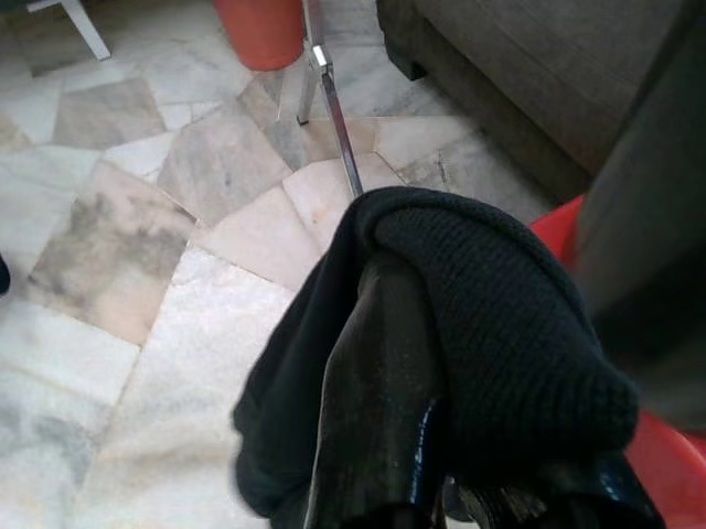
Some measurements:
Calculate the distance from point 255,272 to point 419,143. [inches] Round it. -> Best guess: 19 inches.
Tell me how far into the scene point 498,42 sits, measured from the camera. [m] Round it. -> Roughly 0.74 metres.
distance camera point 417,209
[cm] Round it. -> It's roughly 8 centimetres from the lens.
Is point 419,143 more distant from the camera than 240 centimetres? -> nope
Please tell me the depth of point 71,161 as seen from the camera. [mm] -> 1088 millimetres.
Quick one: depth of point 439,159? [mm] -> The camera is 1027 millimetres from point 439,159.
